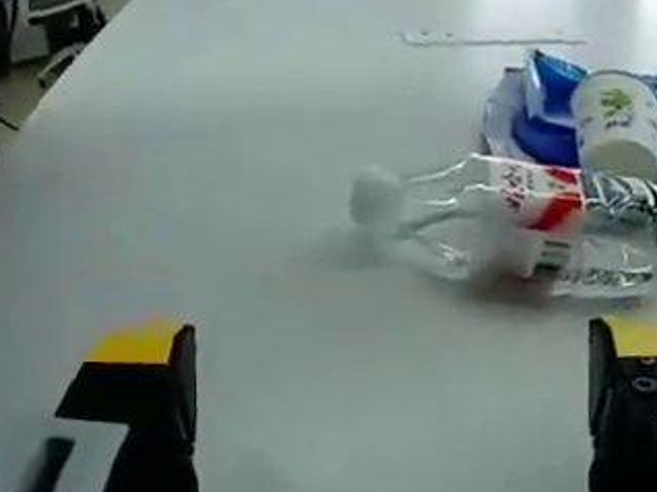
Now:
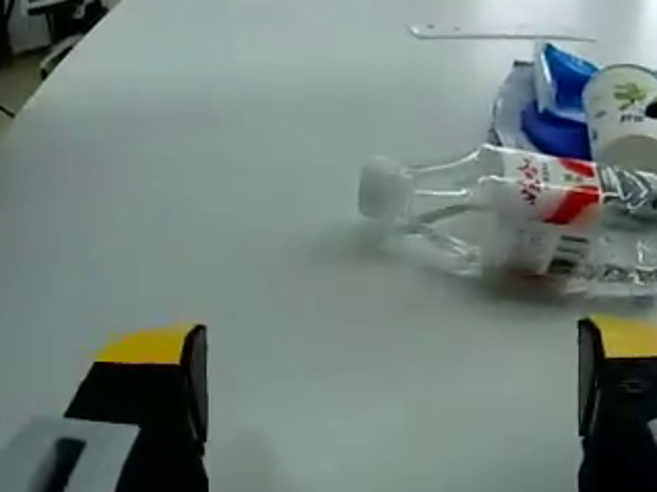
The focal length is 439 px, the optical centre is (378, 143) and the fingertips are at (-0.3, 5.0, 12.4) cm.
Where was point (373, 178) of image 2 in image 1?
[365, 188]
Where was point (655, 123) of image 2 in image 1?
[642, 127]
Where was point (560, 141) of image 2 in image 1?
[549, 147]
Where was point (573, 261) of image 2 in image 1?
[557, 265]
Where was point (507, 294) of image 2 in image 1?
[495, 297]
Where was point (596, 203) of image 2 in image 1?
[578, 209]
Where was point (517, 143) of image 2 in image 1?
[506, 150]
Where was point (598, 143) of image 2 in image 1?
[585, 149]
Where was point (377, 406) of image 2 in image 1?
[370, 406]
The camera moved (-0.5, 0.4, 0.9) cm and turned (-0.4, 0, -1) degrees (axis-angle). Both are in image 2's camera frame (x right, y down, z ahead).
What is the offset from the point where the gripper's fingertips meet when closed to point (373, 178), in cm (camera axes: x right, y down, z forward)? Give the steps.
Same point in image 1: (365, 188)
Lens distortion: small
Corrected for the turn = (365, 188) rotated by (0.4, 0, 1) degrees = (364, 185)
Shift in x = 364 − 373 = -9 px, too small to triangulate
Depth ≈ 21.0 cm
Right of the camera = (x − centre x) × depth / focal length = (373 − 378) × 21.0 / 439 = -0.2 cm
Down from the camera = (y − centre y) × depth / focal length = (178 − 143) × 21.0 / 439 = 1.7 cm
Offset = (right, down, depth) − fingertips = (-0.2, 1.7, 21.0) − (-0.3, 5.0, 12.4) = (0.1, -3.3, 8.6) cm
Would the fingertips close on that exact spot? no
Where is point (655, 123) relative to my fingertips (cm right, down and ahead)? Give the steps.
Same point in image 1: (642, 127)
Lens distortion: too large to triangulate
Depth ≈ 22.7 cm
Right of the camera ≈ 16.8 cm
Down from the camera ≈ -1.3 cm
Offset = (right, down, depth) − fingertips = (16.8, -1.3, 22.7) − (-0.3, 5.0, 12.4) = (17.1, -6.3, 10.3) cm
Would the fingertips close on that exact spot? no
